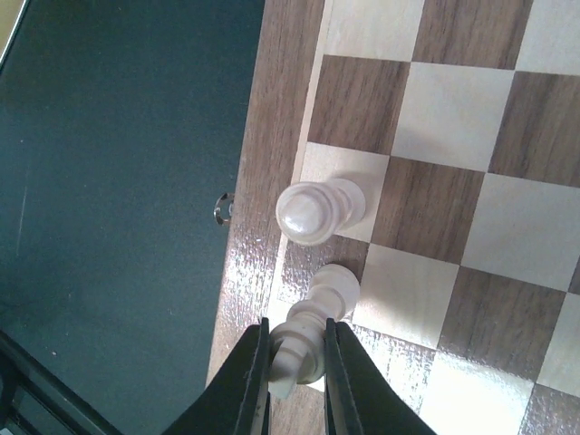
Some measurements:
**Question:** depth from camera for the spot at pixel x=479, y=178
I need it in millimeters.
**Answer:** That's 110 millimeters.

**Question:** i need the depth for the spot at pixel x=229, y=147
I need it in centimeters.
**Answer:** It's roughly 16.7 centimeters from the lens.

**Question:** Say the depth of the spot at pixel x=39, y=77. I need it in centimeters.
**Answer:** It's roughly 20.5 centimeters from the lens.

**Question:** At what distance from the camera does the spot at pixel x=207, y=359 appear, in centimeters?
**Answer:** Estimated at 18.3 centimeters.

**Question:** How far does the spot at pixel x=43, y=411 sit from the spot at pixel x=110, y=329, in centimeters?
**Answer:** They're about 9.0 centimeters apart.

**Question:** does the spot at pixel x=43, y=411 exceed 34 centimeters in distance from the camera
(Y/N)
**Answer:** N

